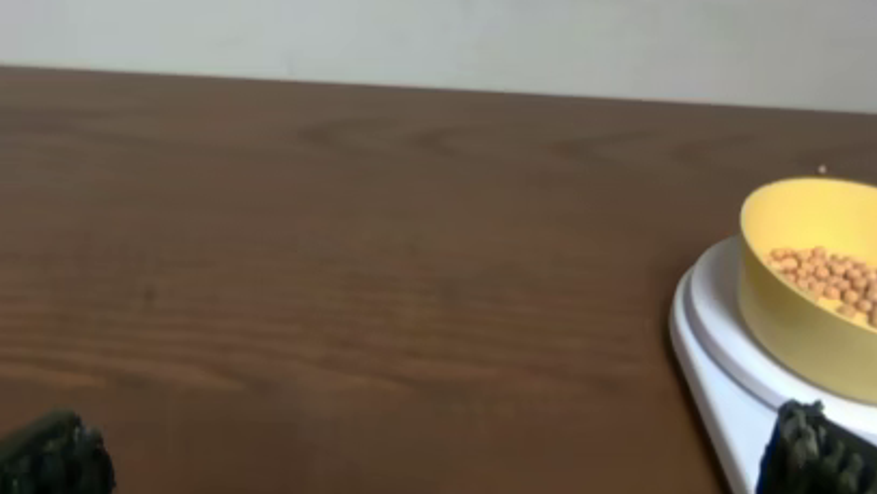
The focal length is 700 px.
How far off is the pale yellow bowl @ (858, 218) from the hand's fingertips?
Answer: 32.7 centimetres.
